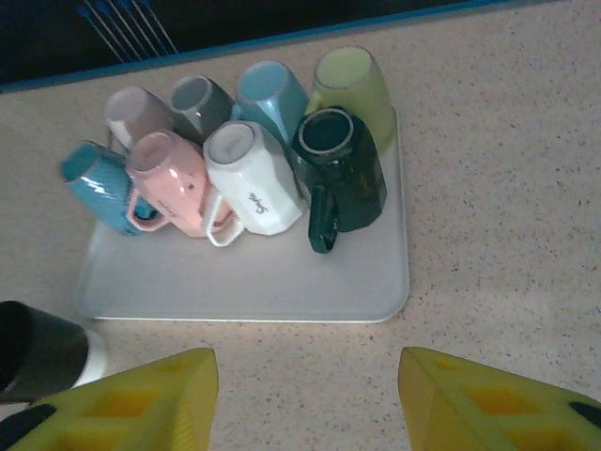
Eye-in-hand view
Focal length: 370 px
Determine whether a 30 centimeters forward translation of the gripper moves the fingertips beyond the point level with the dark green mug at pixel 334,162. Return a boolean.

True

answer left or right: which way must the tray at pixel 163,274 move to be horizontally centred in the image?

Right

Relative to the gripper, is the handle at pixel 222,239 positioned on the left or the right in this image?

Left

